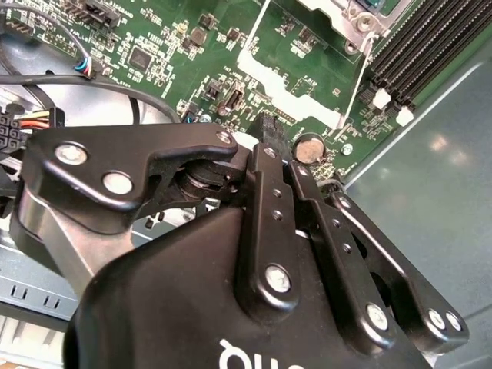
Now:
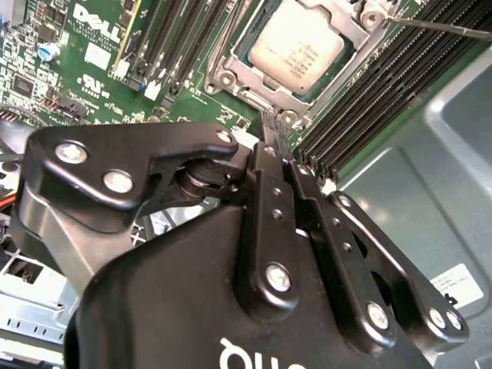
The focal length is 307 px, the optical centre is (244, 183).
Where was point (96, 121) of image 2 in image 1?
[128, 36]
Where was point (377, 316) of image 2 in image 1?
on the gripper
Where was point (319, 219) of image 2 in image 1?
on the gripper
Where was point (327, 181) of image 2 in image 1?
[403, 108]
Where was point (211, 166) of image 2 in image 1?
moved
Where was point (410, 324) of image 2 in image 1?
on the gripper
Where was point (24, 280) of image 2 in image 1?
hidden
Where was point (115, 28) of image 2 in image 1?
out of view
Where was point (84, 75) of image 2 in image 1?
out of view
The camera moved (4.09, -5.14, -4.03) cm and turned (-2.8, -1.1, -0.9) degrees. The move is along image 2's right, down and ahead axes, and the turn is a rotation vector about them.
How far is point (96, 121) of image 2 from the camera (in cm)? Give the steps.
Same point in image 1: (128, 36)
Lens distortion: small
Without the rotation = (128, 36) rotated by (2.8, 1.1, 0.9) degrees = (134, 16)
Disparity in y = 16 - 121 = -105 px
Pixels from centre = 16 - 183 = -167 px
Depth = (focal length * move down - pixels from centre * move ahead) / disparity = (307 * (-5.14) - (-167) * (-4.03)) / (-105) = (-1577.98 - 673.01) / (-105) = -2250.99 / (-105) = 21.4 cm
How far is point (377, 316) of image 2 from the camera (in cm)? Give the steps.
Same point in image 1: it moves with the camera, so can't triangulate
Depth: about 7.1 cm
